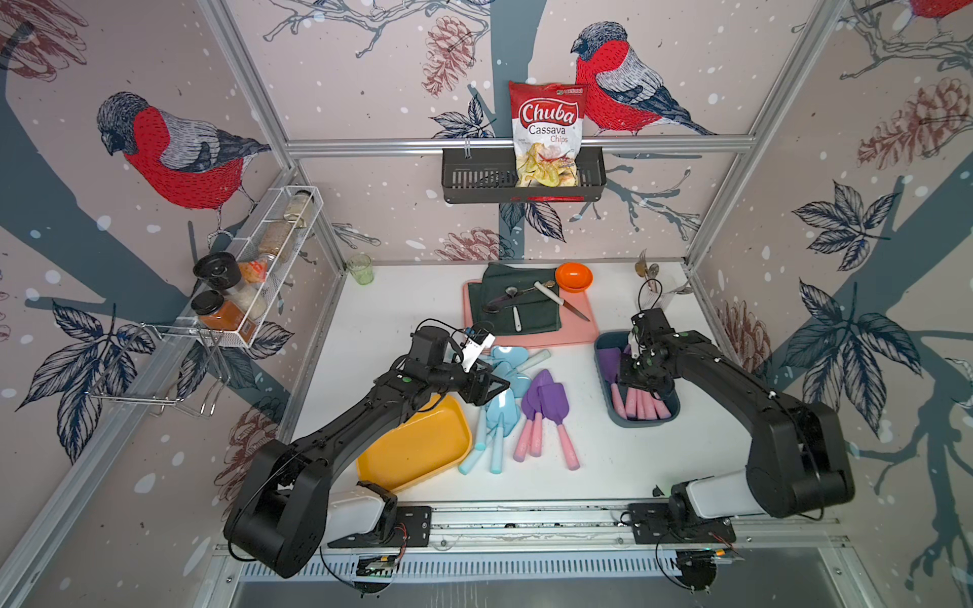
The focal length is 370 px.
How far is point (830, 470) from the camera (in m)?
0.44
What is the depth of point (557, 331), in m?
1.04
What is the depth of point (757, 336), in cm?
97.3
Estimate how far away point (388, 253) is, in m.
1.24
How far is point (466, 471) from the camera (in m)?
0.80
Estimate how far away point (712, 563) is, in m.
0.70
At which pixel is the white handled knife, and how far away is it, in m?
(539, 287), 1.140 m
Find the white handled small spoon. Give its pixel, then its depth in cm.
(517, 319), 107.1 cm
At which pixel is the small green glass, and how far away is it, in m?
(360, 265), 1.186 m
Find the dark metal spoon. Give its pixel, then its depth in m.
(493, 306), 1.102 m
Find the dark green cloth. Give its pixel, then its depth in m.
(503, 287), 1.156 m
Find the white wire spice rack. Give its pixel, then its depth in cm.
(250, 279), 69.6 cm
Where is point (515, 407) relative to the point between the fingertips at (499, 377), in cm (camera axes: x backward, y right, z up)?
-8.3, 3.9, -9.1
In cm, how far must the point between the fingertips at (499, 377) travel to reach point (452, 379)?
13.4
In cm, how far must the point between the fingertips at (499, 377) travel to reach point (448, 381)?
14.1
